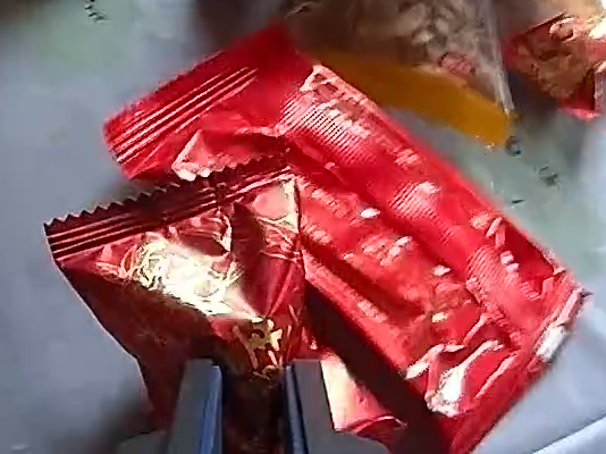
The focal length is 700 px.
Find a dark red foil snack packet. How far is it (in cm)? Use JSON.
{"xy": [421, 263], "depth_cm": 15.7}
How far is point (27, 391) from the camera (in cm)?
14.5
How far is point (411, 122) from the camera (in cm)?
19.7
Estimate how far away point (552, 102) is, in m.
0.21
